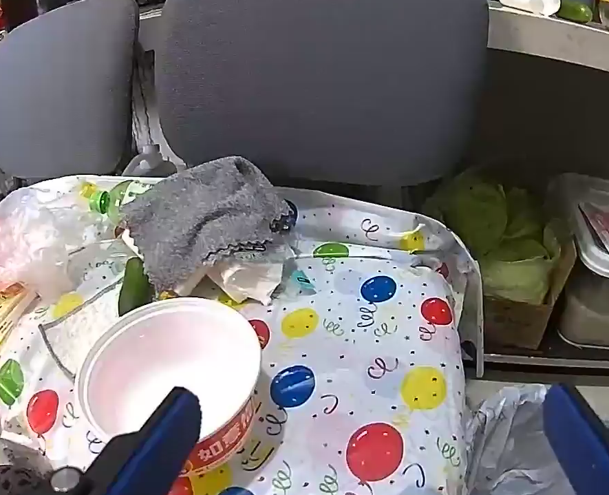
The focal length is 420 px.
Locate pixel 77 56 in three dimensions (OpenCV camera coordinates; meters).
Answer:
(-0.335, -0.274, 0.503)

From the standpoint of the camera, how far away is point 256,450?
0.294m

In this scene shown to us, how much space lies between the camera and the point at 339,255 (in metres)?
0.502

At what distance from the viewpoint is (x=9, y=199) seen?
1.513 ft

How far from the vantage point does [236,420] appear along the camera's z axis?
247mm

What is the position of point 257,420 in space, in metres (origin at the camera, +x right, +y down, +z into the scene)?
(-0.040, 0.137, 0.318)

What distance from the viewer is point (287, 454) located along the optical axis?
289mm

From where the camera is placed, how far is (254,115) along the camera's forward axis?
0.481 metres

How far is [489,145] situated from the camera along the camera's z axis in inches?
35.53

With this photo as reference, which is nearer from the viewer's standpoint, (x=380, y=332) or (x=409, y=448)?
(x=409, y=448)

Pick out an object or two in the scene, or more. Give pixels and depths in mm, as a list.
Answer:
- bin (530, 492): 549 mm
- foam bowl (168, 361): 347 mm

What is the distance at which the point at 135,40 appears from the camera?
0.482 metres

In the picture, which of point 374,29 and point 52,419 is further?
point 374,29

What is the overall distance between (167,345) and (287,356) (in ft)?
0.353

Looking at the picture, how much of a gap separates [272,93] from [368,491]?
0.409 meters

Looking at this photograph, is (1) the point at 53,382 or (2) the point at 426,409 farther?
(1) the point at 53,382

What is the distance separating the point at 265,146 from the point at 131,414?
1.084 feet

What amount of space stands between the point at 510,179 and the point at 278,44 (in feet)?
2.229
